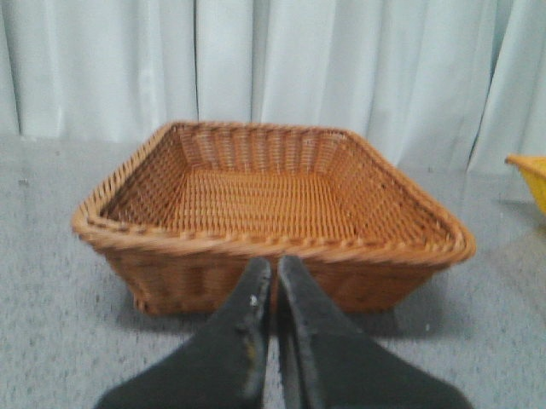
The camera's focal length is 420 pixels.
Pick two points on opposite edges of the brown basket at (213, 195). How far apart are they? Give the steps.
True size: about 23.9 cm
Edge pixels: (72, 220), (449, 214)
Size in the image = sqrt((449 - 72)^2 + (220 - 214)^2) = 377 px
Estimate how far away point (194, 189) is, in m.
0.46
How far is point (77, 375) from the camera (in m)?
0.22
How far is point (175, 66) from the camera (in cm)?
61.4
